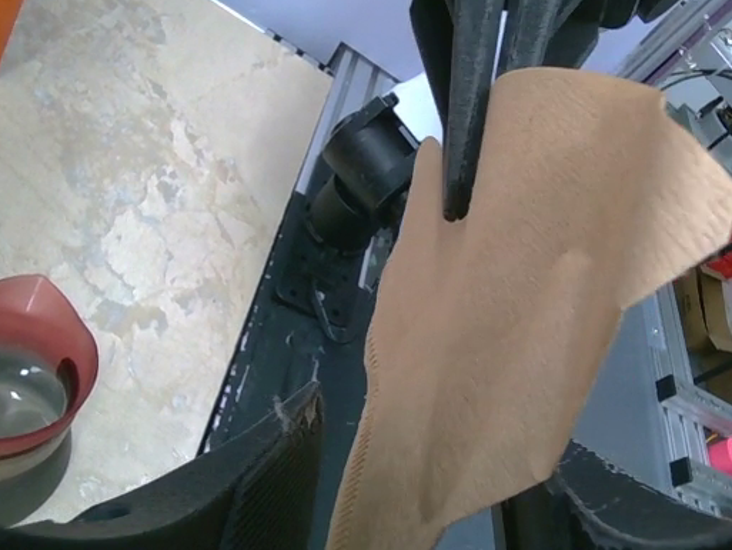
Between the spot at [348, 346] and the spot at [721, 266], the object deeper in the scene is the spot at [721, 266].
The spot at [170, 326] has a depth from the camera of 47 cm.
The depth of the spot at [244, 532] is 9 cm.
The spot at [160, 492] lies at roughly 9 cm from the camera.
